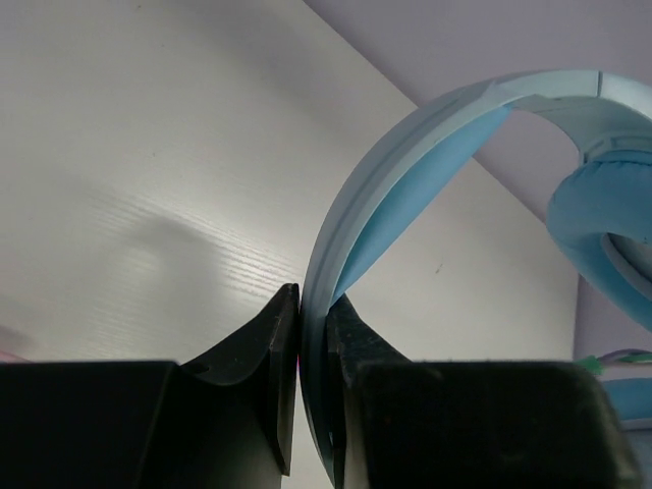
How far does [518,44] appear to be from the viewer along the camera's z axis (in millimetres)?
407

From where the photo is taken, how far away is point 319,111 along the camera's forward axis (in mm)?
411

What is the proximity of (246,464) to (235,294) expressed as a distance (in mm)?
281

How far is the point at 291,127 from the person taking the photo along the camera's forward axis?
388 mm

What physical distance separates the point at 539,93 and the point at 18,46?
0.309m

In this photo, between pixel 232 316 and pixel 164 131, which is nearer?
pixel 164 131

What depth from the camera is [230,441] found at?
0.186ft

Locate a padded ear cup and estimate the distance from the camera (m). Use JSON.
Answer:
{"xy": [611, 225], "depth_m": 0.151}

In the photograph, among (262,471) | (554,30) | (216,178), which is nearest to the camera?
(262,471)

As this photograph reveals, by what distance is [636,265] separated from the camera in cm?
15.9

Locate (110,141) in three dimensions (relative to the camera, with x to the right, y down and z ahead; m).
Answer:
(-0.158, -0.079, 0.286)

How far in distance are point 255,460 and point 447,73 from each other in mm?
493

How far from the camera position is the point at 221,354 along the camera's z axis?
8.4cm

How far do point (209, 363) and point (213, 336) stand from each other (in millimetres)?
261

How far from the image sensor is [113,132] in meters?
0.287

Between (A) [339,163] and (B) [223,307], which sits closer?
(B) [223,307]

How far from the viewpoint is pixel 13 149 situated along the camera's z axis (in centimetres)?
25.0

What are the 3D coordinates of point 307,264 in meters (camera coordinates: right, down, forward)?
(-0.021, 0.014, 0.387)
